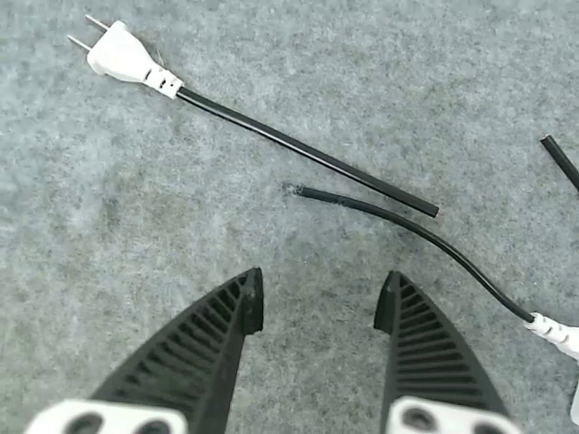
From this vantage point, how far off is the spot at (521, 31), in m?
The spot at (521, 31) sits about 0.225m away.
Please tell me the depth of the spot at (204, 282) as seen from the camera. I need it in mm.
Looks like 171mm.
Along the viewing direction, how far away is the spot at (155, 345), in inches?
The camera is 3.8in from the spot at (155, 345).
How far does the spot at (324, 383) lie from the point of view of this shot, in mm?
Roughly 167mm from the viewpoint.
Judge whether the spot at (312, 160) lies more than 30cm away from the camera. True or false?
false
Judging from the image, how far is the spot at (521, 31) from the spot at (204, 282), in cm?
Estimated: 21.5cm.
